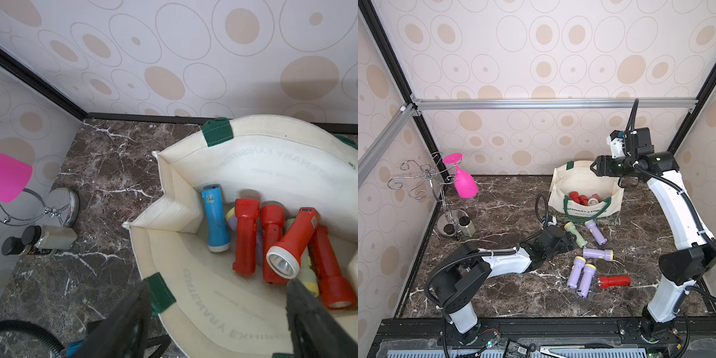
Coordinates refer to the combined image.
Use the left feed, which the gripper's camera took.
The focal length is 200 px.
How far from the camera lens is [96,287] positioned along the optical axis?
1.757 ft

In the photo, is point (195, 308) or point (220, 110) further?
point (220, 110)

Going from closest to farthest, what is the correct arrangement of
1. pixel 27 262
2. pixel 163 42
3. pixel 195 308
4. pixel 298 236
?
pixel 195 308 → pixel 298 236 → pixel 163 42 → pixel 27 262

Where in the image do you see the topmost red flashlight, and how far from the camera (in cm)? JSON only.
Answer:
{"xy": [292, 245], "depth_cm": 27.0}

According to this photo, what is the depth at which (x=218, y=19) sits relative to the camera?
12.64 inches

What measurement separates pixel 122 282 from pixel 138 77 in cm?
46.6

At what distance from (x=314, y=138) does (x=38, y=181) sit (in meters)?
0.83

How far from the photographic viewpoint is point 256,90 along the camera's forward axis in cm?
41.6

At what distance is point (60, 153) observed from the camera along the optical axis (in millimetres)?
809

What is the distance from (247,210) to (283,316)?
0.15 meters

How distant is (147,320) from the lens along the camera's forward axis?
0.322 feet

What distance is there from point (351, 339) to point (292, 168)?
0.25 m

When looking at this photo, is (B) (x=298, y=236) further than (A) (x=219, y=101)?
No

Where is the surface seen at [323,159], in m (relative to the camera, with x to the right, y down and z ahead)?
(0.177, -0.023, 0.217)

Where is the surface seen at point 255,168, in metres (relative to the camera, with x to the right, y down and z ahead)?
(0.127, -0.017, 0.313)

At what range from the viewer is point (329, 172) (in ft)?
0.74

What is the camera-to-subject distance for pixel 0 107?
669 millimetres

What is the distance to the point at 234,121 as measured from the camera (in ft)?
0.81
